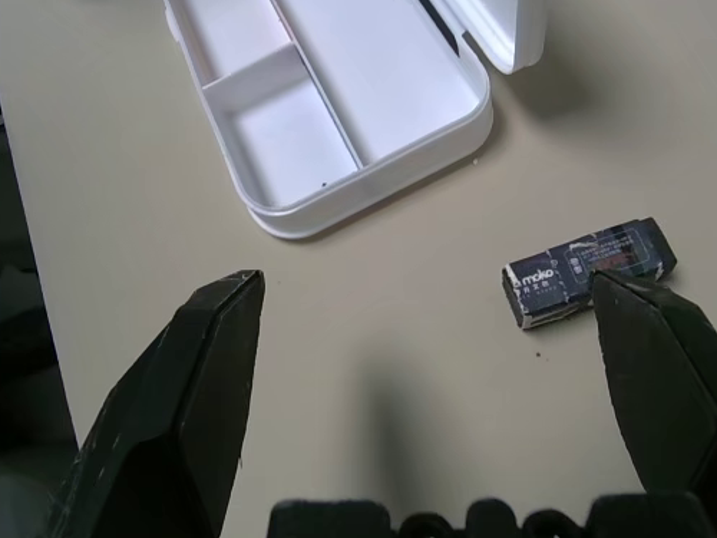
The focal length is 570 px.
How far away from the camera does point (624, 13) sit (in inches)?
7.22

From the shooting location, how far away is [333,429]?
0.518 ft

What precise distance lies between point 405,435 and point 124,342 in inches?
3.78

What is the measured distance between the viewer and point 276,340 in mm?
172

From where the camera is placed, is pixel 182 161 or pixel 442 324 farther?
pixel 182 161

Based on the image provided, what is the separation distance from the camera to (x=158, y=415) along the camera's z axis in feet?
0.258

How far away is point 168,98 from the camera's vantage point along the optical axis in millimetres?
220

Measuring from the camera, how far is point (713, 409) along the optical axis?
0.244ft

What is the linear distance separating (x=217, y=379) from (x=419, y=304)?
83 mm

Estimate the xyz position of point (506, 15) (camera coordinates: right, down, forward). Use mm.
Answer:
(40, -69, 149)

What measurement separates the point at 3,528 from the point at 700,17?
0.386 m

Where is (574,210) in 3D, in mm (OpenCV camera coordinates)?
(63, -17, 163)

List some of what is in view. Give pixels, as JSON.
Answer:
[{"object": "block", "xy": [592, 270]}]

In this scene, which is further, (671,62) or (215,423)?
(671,62)

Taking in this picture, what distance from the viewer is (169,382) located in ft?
0.275

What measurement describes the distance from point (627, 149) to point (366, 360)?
10.0cm

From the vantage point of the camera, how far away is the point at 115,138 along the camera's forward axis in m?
0.219

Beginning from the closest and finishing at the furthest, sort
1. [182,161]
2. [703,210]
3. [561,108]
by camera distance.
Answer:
[703,210]
[561,108]
[182,161]
